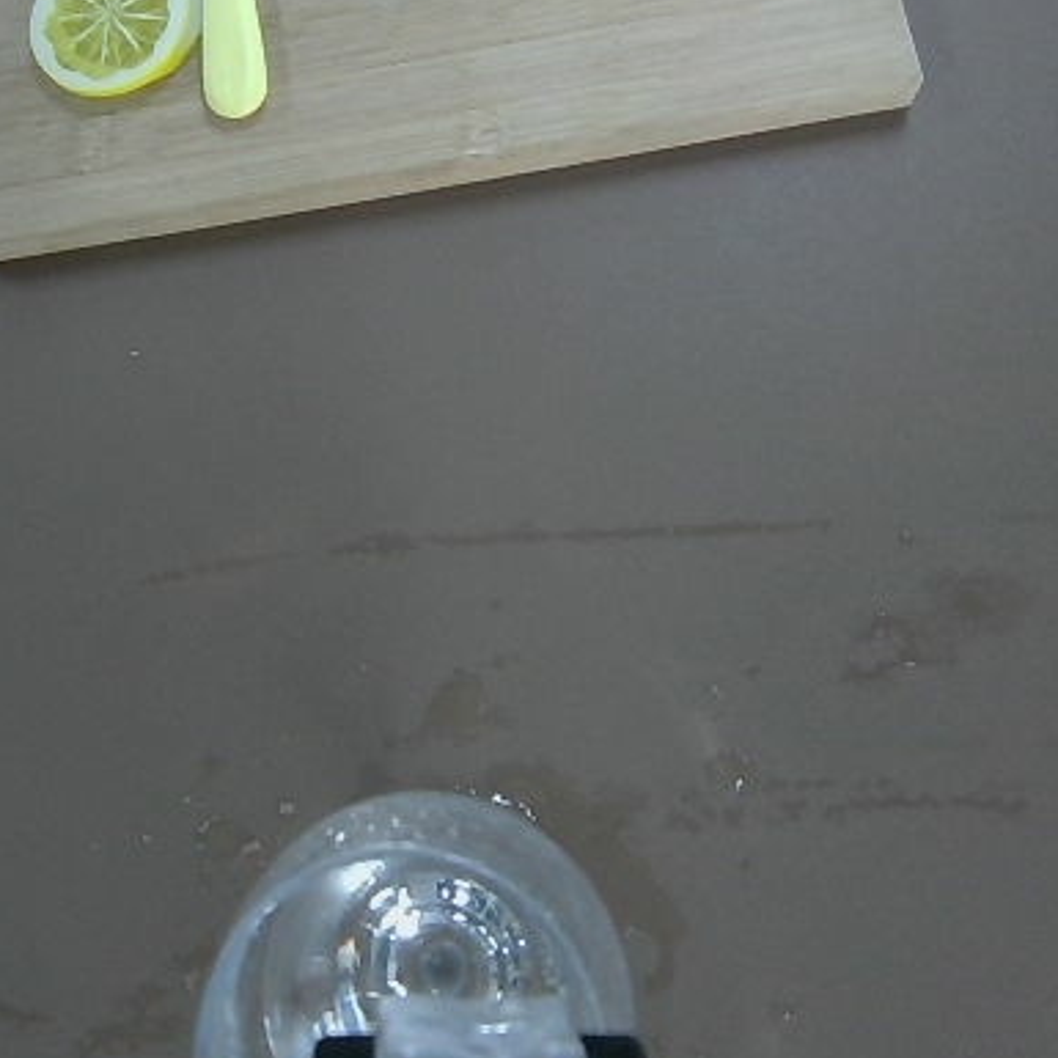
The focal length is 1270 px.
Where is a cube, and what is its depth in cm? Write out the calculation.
Pixel: (471, 1040)
Opposite edges: (375, 1036), (578, 1036)
Span in pixels = 578 - 375 = 203 px
True span ≈ 2.4 cm
Distance = focal length · true span / span in pixels = 1270 · 2.4 / 203 = 15.0 cm
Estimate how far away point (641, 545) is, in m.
0.396
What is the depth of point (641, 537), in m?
0.397
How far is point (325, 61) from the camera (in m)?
0.438
